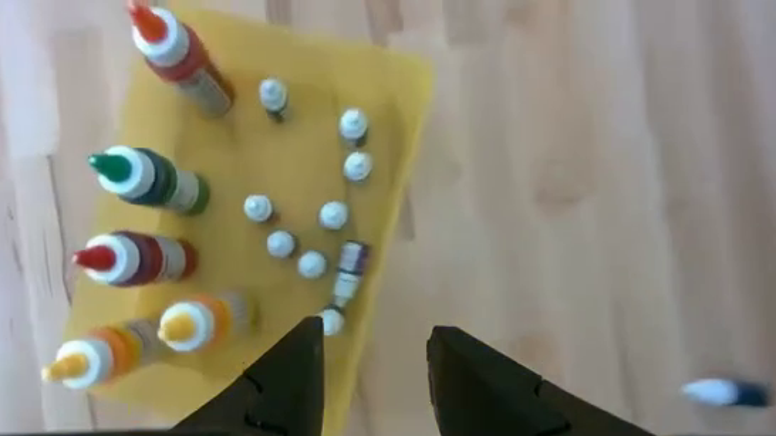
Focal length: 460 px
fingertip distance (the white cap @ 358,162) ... 8 in
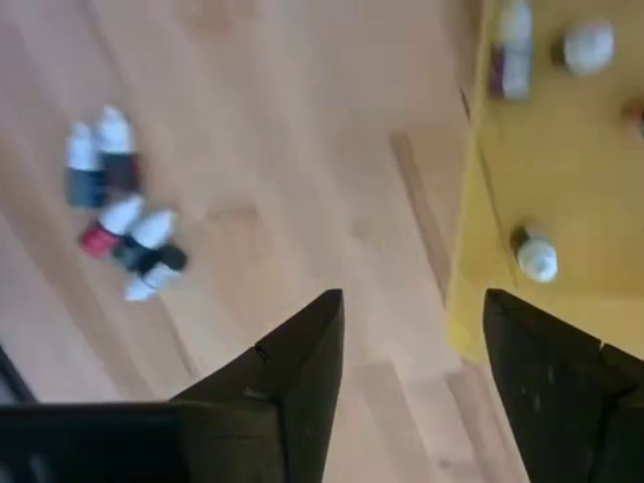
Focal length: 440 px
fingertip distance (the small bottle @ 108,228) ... 9 in
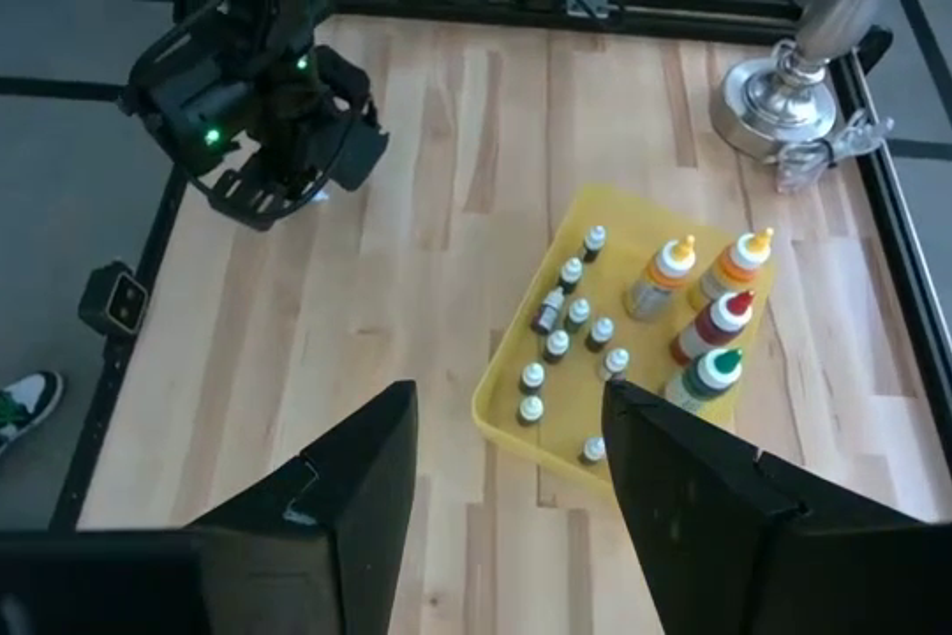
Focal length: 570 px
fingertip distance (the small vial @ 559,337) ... 15 in
